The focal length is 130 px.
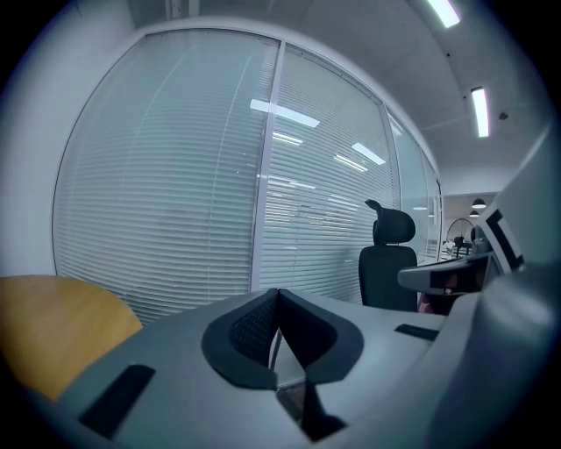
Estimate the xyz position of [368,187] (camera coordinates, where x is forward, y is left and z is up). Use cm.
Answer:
(67.8, -52.4, 21.4)

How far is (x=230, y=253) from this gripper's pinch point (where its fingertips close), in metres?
0.353

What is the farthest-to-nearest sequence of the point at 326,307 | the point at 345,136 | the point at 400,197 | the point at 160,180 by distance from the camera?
1. the point at 400,197
2. the point at 345,136
3. the point at 160,180
4. the point at 326,307

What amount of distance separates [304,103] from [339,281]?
91.3 cm

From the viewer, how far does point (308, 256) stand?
51.9cm

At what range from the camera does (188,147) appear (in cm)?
36.3

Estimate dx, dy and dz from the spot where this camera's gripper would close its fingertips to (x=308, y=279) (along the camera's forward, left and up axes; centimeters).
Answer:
(41.0, -11.1, -17.9)

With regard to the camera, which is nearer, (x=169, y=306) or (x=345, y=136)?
(x=169, y=306)

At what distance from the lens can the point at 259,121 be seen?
44.7 cm

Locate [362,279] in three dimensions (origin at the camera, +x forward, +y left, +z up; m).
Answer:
(0.328, -0.239, -0.161)

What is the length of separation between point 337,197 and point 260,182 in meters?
0.356

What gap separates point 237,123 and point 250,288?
2.023 feet

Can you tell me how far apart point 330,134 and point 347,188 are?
11.40 inches

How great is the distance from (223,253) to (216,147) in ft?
1.196

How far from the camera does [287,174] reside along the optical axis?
48.9 centimetres

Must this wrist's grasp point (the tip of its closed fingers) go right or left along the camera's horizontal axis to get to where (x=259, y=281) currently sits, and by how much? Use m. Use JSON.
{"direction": "left", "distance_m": 0.078}

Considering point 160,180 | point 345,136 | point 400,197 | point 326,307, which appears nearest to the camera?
point 326,307

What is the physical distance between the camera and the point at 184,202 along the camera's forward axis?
0.365m

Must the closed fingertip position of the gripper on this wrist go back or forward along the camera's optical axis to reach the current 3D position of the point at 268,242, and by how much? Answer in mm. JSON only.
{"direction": "forward", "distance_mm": 352}

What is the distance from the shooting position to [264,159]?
0.455 metres

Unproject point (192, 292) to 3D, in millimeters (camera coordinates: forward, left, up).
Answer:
(368, 292, -232)

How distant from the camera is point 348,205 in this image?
604 millimetres

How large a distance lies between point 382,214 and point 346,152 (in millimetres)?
421

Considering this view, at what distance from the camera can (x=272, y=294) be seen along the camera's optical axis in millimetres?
95

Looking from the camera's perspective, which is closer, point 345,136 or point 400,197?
point 345,136

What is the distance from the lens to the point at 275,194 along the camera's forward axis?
47.2 cm

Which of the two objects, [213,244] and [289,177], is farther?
[289,177]
